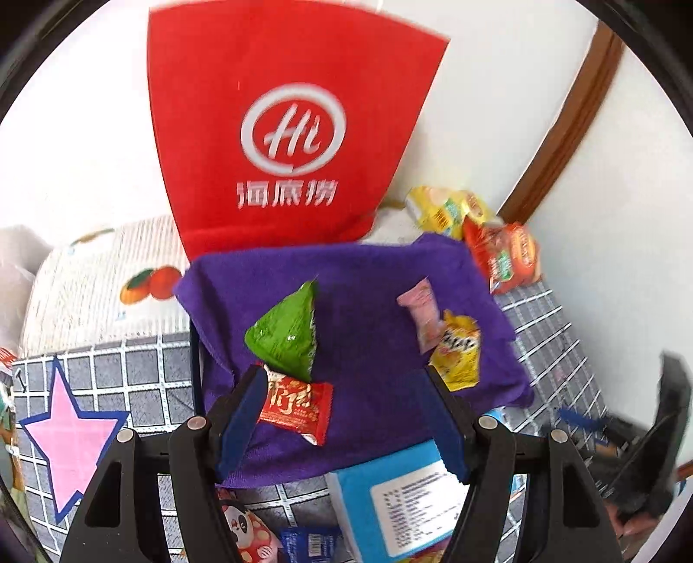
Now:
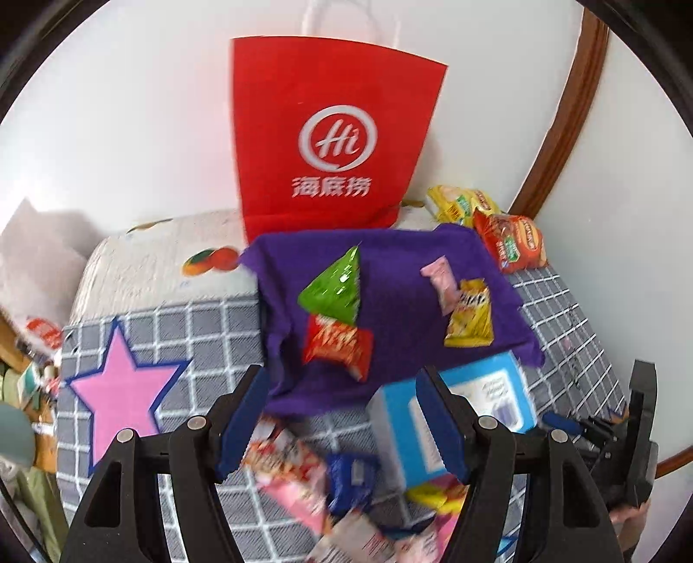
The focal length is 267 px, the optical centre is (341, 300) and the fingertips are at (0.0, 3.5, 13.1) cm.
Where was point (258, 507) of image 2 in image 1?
out of view
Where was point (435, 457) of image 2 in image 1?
[400, 542]
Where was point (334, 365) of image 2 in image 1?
[284, 430]
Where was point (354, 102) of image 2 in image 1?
[315, 83]
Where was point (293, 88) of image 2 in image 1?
[229, 65]
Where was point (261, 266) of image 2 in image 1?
[197, 299]
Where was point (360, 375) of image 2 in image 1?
[316, 441]
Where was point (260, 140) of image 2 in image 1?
[189, 138]
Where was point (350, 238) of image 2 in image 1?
[308, 261]
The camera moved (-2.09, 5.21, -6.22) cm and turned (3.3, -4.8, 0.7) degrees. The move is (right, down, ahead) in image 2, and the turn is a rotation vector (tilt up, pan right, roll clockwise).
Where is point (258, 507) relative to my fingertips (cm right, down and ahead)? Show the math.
Match in image 1: out of view, so can't triangulate
Depth: about 17.2 cm
Right of the camera: about -7.2 cm
Down from the camera: about 17.9 cm
From the fingertips = (right, down, depth) - fingertips = (-7.2, 17.9, 17.2) - (0.0, 3.5, 13.1) = (-7.2, 14.4, 4.1) cm
Between the fingers? no
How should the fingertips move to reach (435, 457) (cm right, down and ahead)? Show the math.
Match in image 1: (400, 542)
Lens distortion: too large to triangulate
Depth: about 17.1 cm
Right of the camera: about 7.2 cm
Down from the camera: about 12.1 cm
From the fingertips = (right, down, depth) - fingertips = (7.2, 12.1, 17.1) - (0.0, 3.5, 13.1) = (7.2, 8.6, 4.0) cm
Between the fingers? no
